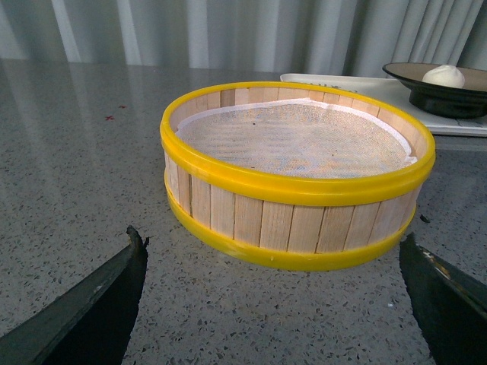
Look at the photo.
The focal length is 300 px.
Q: Can you tell how far the steamer basket located at (296, 179) is from the camera, in inches?
A: 6.6
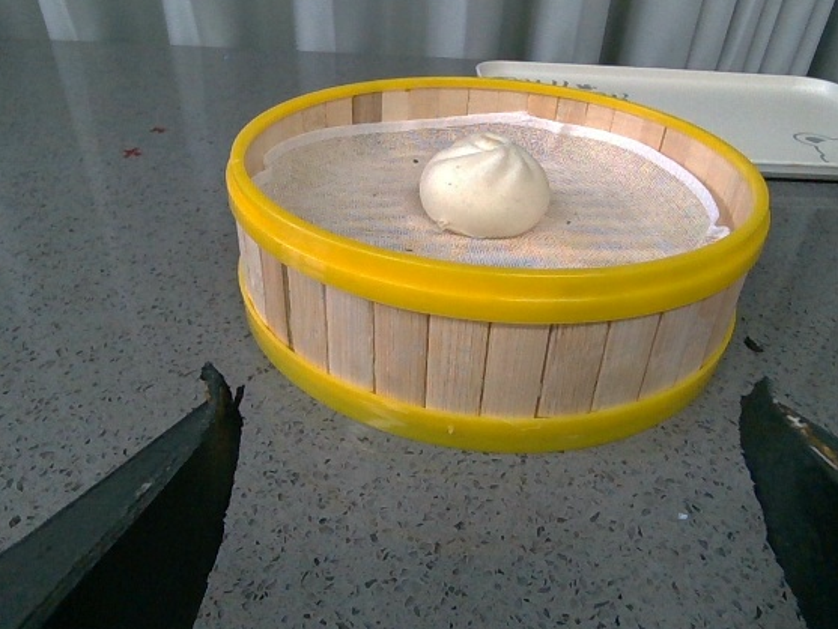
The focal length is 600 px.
Q: Can you tell how far the bun located at (485, 187) is from the camera, in inches?
A: 10.0
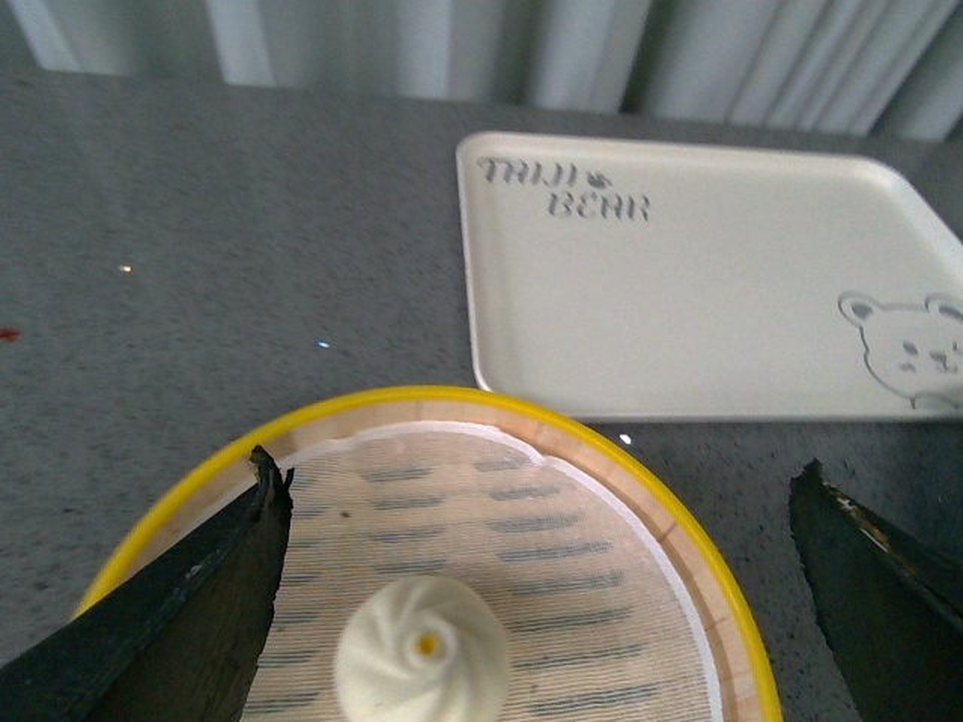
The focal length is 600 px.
Q: Can you tell how far the bun located at (423, 655) is from the camera, in inches?
A: 7.5
